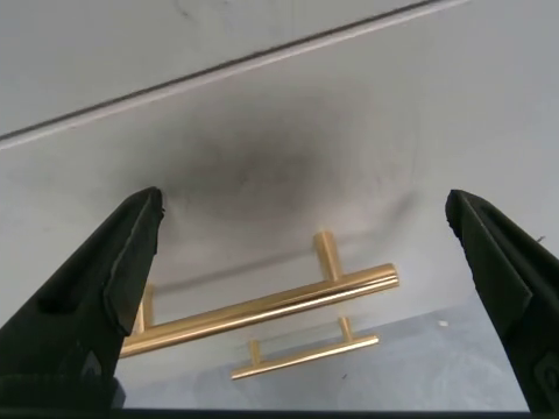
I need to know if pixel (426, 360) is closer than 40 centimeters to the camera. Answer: No
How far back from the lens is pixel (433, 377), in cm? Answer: 54.5 centimeters
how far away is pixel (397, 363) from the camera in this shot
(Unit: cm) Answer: 56.4 centimeters
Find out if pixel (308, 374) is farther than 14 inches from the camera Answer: Yes
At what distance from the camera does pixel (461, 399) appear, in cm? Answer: 52.5 centimeters
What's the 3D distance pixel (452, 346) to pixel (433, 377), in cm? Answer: 5.4 centimeters
